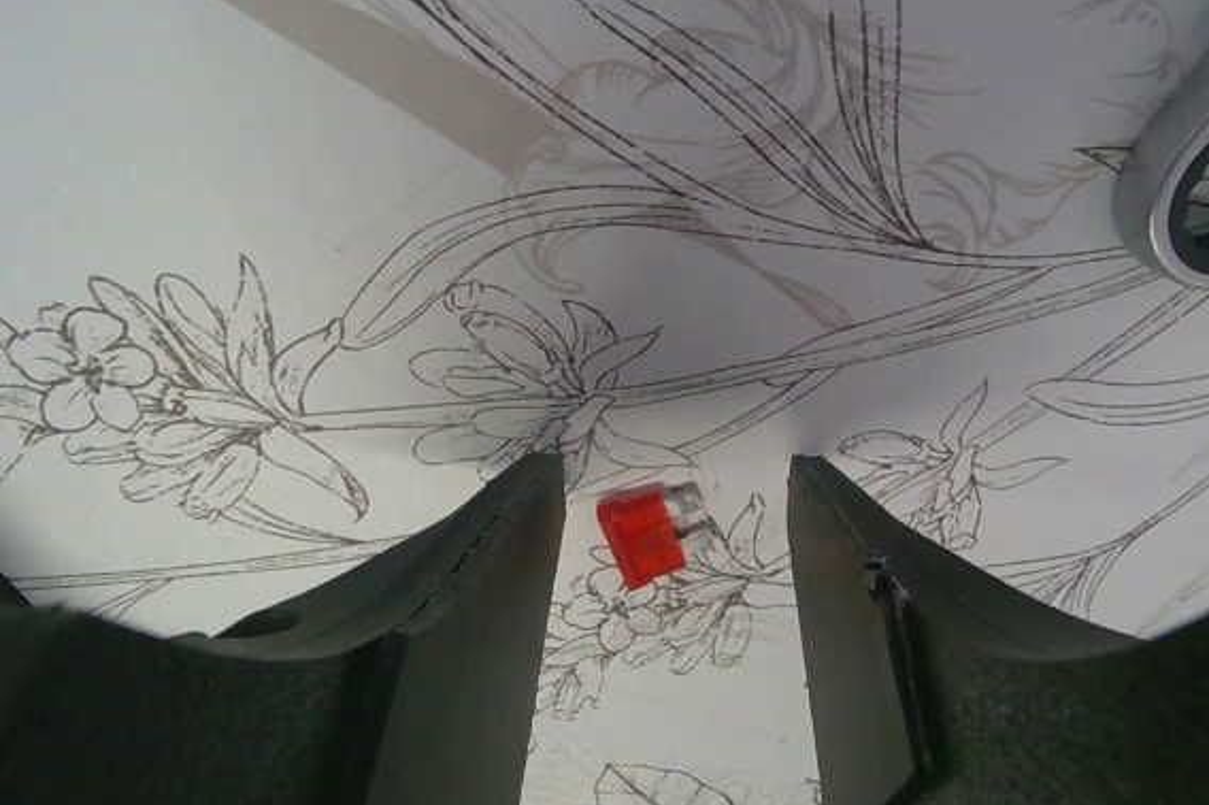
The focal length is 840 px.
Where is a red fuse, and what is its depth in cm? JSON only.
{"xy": [646, 522], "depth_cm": 15.8}
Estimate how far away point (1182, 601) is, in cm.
19.1
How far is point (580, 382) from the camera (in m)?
0.14
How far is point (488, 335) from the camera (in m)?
0.14
